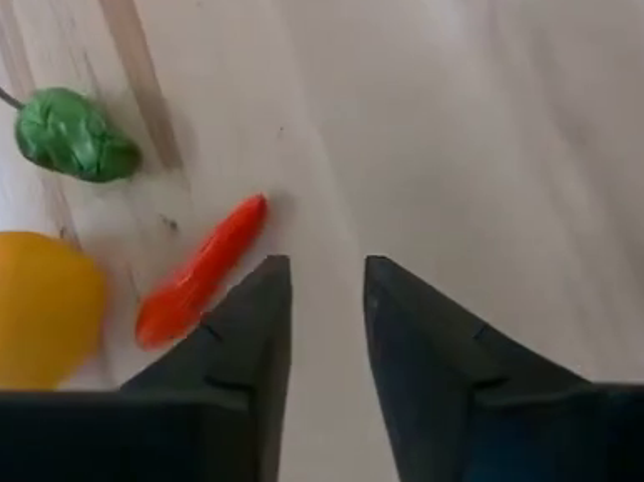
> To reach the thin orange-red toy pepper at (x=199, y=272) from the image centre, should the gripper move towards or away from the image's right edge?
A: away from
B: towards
A
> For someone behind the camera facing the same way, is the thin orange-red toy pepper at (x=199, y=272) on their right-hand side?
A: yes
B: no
B
